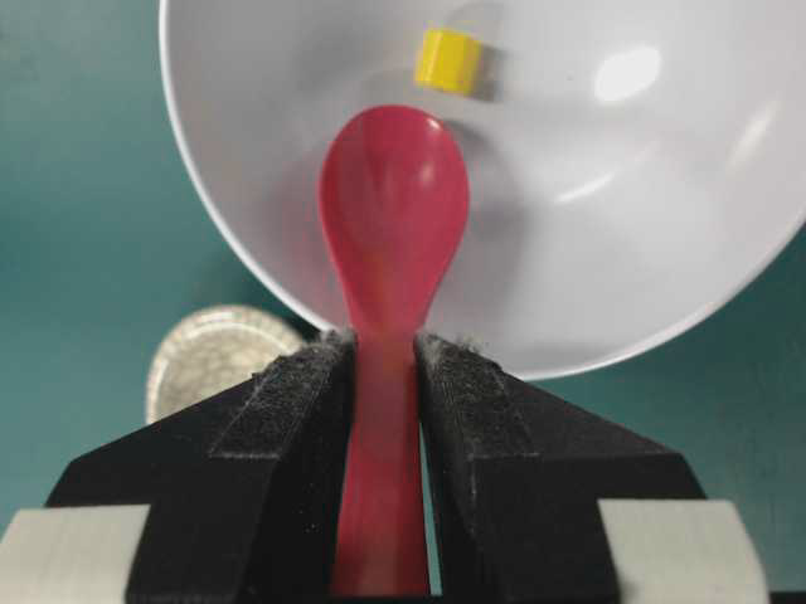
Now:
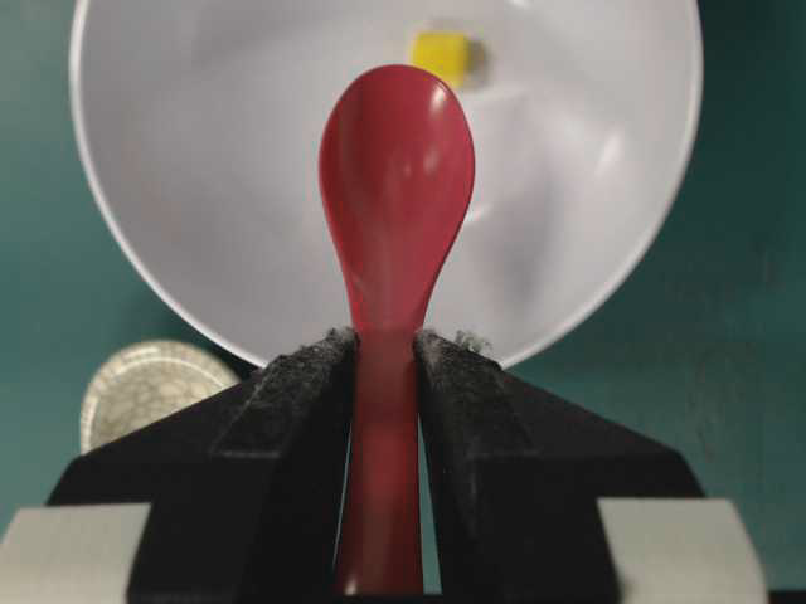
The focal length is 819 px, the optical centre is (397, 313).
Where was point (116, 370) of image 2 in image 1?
[187, 334]
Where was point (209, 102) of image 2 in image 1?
[308, 46]
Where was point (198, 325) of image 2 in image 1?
[278, 290]
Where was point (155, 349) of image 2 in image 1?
[229, 314]
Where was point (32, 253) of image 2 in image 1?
[112, 203]
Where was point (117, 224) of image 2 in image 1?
[197, 172]
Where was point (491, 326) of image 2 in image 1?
[606, 318]
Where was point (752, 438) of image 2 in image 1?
out of view
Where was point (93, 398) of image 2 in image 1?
[162, 361]
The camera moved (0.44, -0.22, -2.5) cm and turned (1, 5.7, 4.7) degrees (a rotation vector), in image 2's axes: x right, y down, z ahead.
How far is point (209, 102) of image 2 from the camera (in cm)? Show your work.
Same point in image 1: (308, 46)
Lens distortion: small
Corrected for the turn = (308, 46) rotated by (-1, -5.7, -4.7) degrees = (204, 69)
Shift in y = 69 - 102 = -33 px
Pixels from centre = 69 - 313 = -244 px
Depth = (focal length * move down - pixels from centre * move ahead) / shift = (819 * (-0.22) - (-244) * (-2.5)) / (-33) = (-180.18 - 610) / (-33) = -790.18 / (-33) = 23.9 cm
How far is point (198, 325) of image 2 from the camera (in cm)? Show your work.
Same point in image 1: (278, 290)
Lens distortion: small
Corrected for the turn = (278, 290) rotated by (-1, -5.7, -4.7) degrees = (192, 317)
Shift in y = 317 - 325 = -8 px, too small to triangulate
Estimated depth ≈ 21.4 cm
